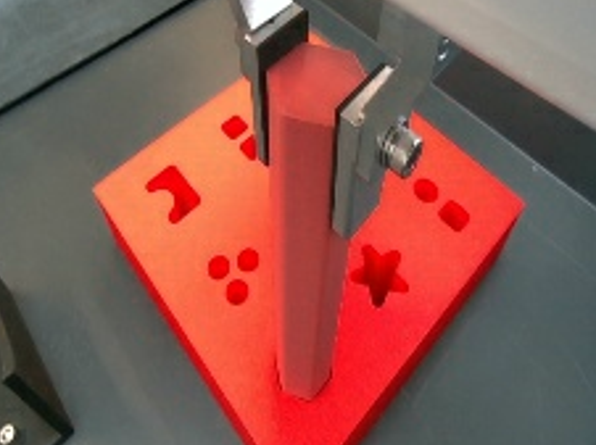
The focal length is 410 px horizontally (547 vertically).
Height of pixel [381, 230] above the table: 0.051 meters
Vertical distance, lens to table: 0.274 meters
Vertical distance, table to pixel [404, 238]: 0.051 meters
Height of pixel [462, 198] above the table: 0.051 meters
